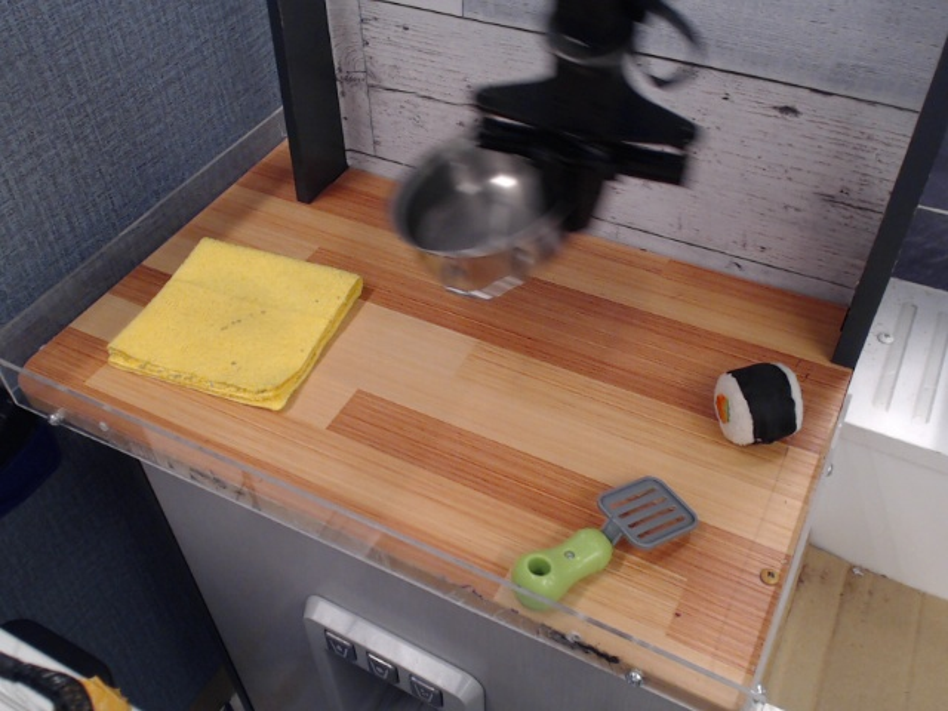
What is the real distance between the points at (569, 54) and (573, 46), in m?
0.005
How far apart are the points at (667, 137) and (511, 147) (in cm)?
7.4
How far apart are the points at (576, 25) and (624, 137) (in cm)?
5.9
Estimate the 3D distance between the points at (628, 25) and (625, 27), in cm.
0.2
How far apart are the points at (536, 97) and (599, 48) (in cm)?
5.8
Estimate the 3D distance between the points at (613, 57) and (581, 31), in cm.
1.6
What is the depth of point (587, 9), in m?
0.35
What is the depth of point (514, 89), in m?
0.41
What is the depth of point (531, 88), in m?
0.41
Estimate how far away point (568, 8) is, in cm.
35.4
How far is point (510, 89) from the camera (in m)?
0.41
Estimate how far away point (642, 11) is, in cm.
34.1
